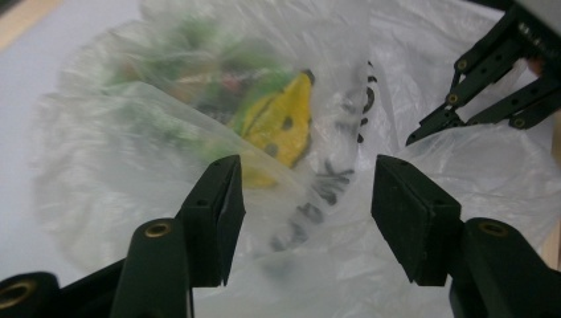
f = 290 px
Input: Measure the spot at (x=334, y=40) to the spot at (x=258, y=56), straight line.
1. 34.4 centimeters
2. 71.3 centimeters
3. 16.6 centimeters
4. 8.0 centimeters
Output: 4
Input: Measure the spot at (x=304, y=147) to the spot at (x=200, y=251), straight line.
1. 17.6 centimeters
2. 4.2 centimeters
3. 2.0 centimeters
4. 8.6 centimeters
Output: 1
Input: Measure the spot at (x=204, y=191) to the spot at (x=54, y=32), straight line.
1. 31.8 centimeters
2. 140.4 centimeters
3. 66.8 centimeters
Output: 1
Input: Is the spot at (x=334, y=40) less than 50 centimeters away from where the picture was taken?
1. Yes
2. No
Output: 1
